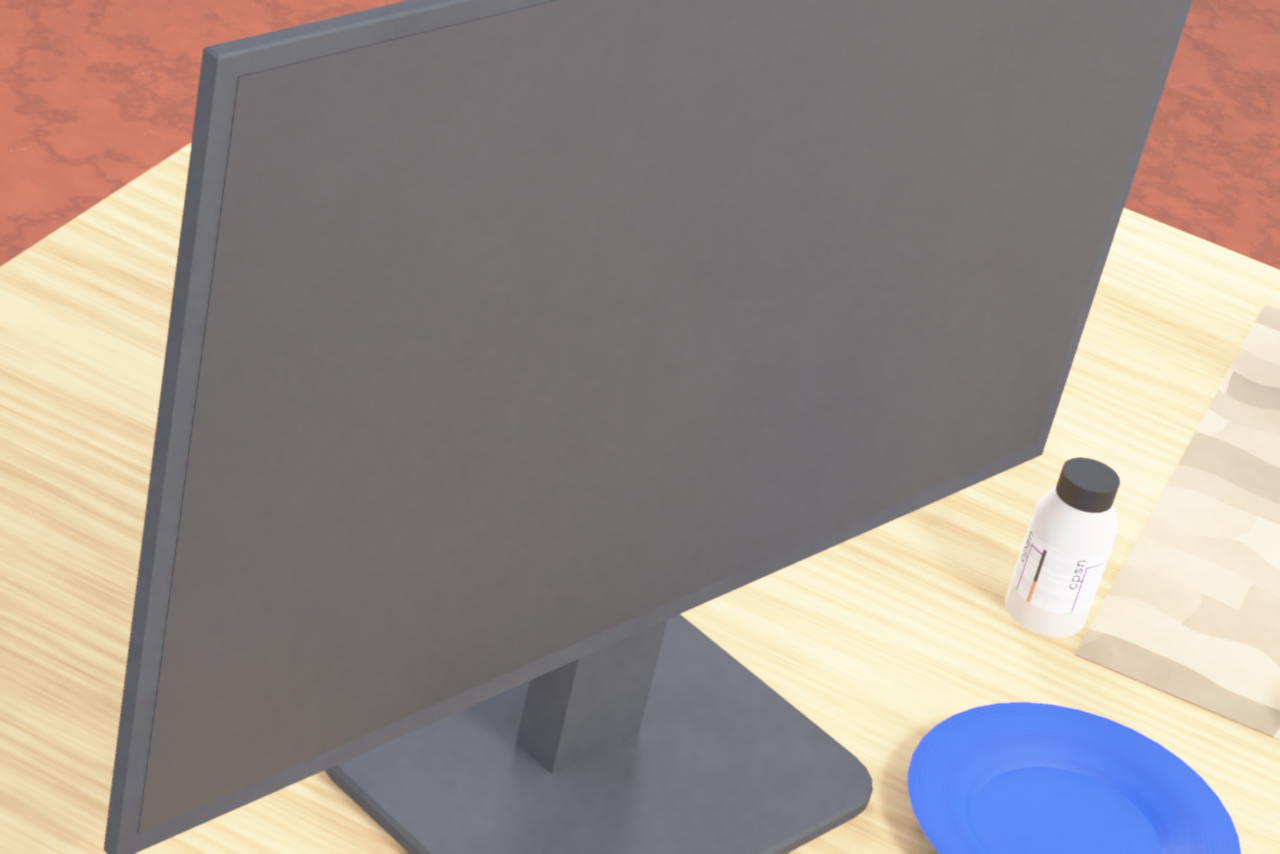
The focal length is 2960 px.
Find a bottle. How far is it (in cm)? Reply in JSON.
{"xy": [1065, 550], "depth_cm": 148.3}
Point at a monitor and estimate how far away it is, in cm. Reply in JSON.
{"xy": [590, 388], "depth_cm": 117.3}
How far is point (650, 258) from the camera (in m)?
1.154
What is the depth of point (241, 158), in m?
0.962
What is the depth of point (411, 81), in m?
1.000
